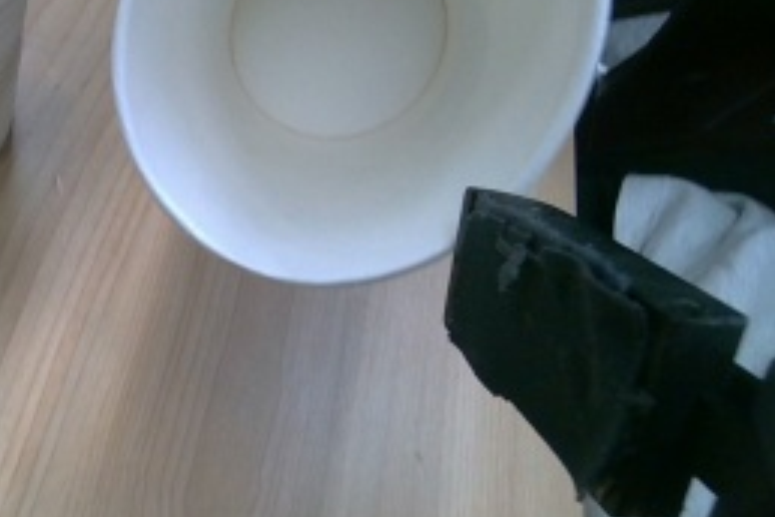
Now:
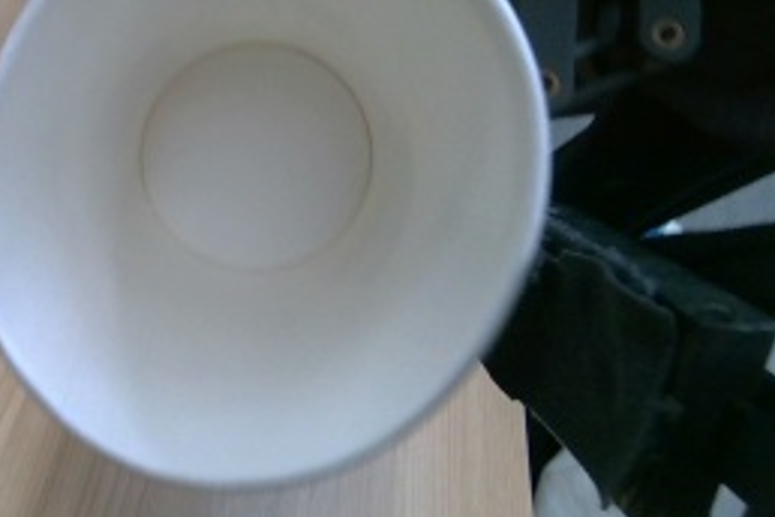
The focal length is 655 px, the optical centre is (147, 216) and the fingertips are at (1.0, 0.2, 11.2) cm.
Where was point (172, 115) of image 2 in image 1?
[260, 0]
